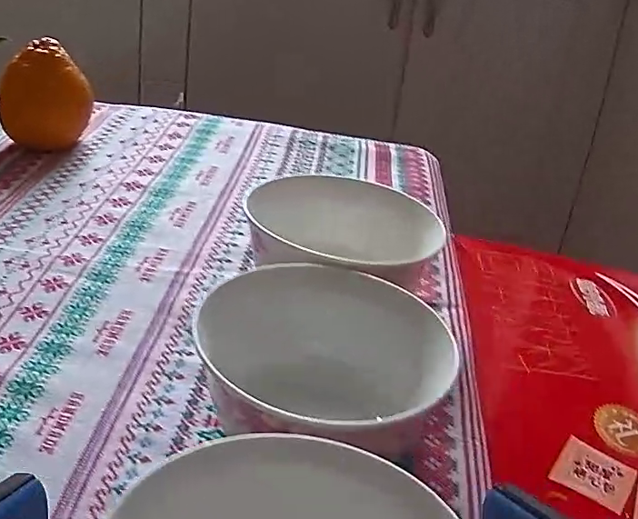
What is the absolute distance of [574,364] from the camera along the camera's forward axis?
38.6 cm

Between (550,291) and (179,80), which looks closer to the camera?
(550,291)

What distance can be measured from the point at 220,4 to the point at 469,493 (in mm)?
1018

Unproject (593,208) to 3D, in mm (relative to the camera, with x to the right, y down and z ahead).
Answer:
(506, -101, 1176)

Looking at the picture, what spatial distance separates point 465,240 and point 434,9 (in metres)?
0.734

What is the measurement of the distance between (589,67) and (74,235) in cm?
101.9

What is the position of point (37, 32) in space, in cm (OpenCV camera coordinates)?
(-50.3, -42.7, 111.7)

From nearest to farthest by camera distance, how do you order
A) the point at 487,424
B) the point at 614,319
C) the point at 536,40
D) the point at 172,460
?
the point at 172,460
the point at 487,424
the point at 614,319
the point at 536,40

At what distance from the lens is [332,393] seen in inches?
12.06

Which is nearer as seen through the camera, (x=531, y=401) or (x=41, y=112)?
(x=531, y=401)

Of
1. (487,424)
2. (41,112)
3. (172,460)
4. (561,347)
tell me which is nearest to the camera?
(172,460)

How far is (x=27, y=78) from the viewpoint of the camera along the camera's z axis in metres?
0.490

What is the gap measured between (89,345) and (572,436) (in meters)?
0.255

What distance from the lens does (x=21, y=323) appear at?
1.091ft

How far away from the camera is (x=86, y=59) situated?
1.147 m

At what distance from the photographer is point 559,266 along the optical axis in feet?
1.613

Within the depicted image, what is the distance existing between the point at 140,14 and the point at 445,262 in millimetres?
882

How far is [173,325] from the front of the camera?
350mm

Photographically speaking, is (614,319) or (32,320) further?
(614,319)

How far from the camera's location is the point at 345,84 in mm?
1171

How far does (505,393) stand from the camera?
1.164 ft

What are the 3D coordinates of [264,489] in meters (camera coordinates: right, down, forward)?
(-0.017, 0.074, 0.210)

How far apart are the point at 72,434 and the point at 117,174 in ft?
0.917
